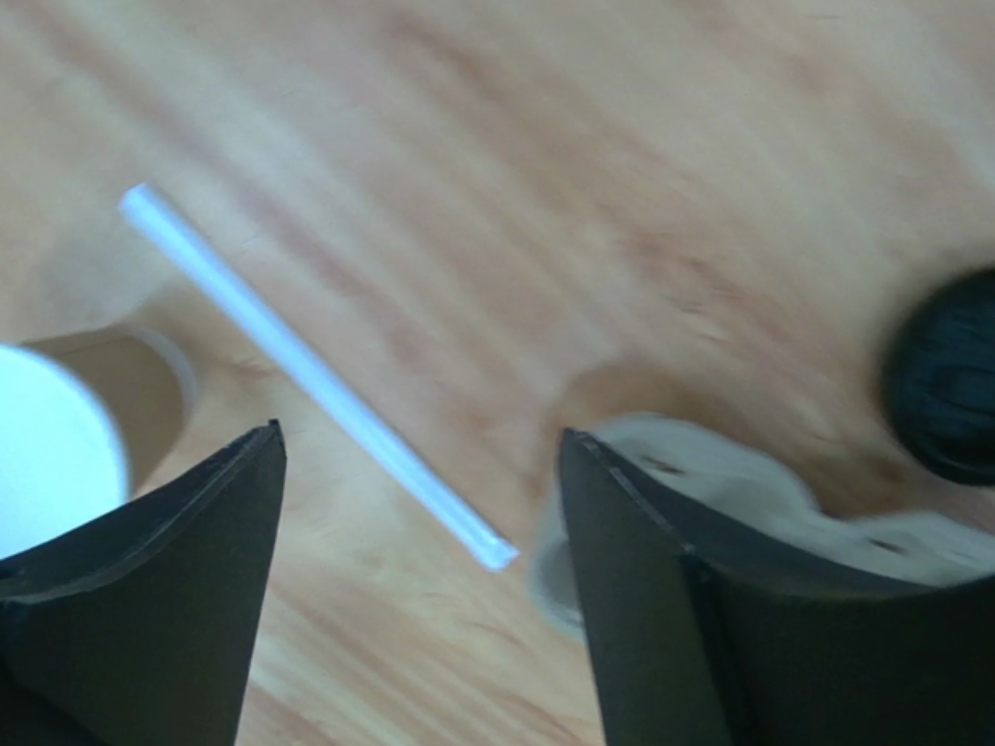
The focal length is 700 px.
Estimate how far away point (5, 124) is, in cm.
30.0
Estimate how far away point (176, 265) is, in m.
0.309
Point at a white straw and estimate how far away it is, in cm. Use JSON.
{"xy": [144, 207], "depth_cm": 30.3}
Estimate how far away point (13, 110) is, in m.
0.299
